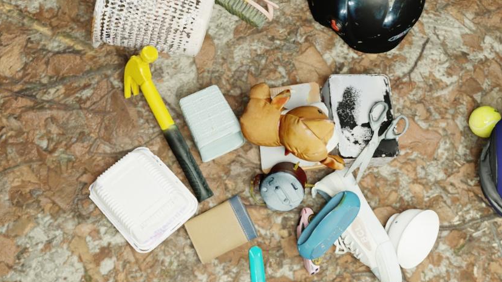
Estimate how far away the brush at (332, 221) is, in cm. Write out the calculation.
Edges: (356, 194), (301, 256)
Real size across the line of sight ~ 14.3 cm
Size in pixels = sqrt((356 - 301)**2 + (256 - 194)**2) = 83 px
Focal length ~ 560 px
Depth = focal length * real size / size in pixels = 560 * 14.3 / 83 = 96.5 cm
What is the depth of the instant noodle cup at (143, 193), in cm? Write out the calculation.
Edges: (113, 164), (173, 232)
Real size across the line of sight ~ 16.3 cm
Size in pixels = sqrt((173 - 113)**2 + (232 - 164)**2) = 91 px
Depth = focal length * real size / size in pixels = 560 * 16.3 / 91 = 100.3 cm
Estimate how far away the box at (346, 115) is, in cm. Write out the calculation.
Edges: (259, 147), (398, 147)
Real size across the line of sight ~ 27.4 cm
Size in pixels = 398 - 259 = 139 px
Depth = focal length * real size / size in pixels = 560 * 27.4 / 139 = 110.4 cm
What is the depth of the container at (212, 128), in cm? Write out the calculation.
Edges: (200, 90), (226, 153)
Real size across the line of sight ~ 13.0 cm
Size in pixels = sqrt((226 - 200)**2 + (153 - 90)**2) = 68 px
Depth = focal length * real size / size in pixels = 560 * 13.0 / 68 = 107.1 cm
